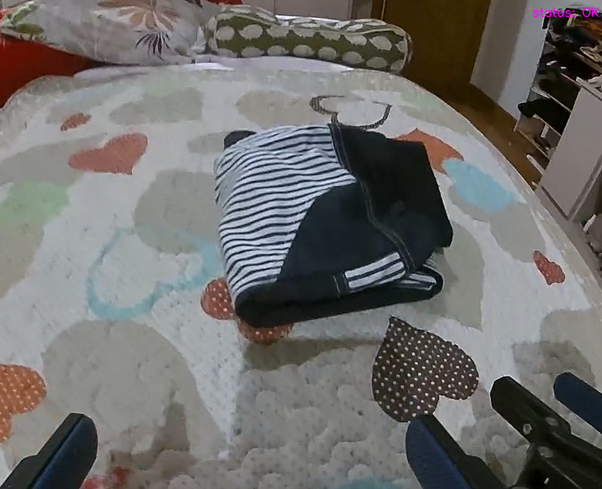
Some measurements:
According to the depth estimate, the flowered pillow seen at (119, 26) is 53.3 centimetres from the camera.
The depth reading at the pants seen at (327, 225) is 22.2 centimetres.
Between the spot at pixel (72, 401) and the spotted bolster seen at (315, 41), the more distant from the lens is the spotted bolster seen at (315, 41).
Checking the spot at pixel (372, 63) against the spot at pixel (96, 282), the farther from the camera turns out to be the spot at pixel (372, 63).
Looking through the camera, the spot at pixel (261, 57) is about 64.6 centimetres away.
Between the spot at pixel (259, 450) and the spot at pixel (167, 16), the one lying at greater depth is the spot at pixel (167, 16).
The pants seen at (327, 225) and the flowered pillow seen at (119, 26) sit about 61.1 centimetres from each other.
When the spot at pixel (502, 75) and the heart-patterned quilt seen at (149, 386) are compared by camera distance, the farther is the spot at pixel (502, 75).
